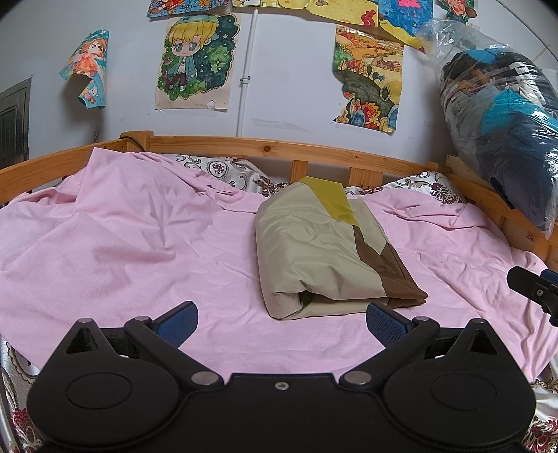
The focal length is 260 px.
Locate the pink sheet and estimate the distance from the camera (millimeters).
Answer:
(140, 244), 350 millimeters

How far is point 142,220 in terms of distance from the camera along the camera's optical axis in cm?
37.4

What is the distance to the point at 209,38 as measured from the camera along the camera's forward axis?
24.76 inches

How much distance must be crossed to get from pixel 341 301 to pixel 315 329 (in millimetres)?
59

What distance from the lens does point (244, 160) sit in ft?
2.466

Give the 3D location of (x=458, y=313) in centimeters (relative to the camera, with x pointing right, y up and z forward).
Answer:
(29.4, -11.8, 35.0)

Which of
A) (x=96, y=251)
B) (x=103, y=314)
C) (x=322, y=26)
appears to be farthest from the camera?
(x=322, y=26)

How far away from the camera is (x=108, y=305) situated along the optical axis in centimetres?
25.6

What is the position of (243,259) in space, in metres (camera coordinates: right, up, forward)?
(-0.067, -0.030, 0.459)

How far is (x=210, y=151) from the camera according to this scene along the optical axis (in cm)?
73.3

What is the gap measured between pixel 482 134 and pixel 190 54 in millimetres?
895

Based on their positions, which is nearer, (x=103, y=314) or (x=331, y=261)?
(x=103, y=314)

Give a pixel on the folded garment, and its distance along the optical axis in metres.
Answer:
(324, 258), 0.351 metres

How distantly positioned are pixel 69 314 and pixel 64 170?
37.2 cm

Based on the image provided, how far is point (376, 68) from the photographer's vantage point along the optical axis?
0.703 m

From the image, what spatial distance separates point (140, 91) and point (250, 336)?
84.4cm

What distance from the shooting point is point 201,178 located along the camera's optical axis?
61.1 centimetres

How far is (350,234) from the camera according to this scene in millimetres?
446

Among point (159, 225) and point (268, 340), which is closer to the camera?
point (268, 340)
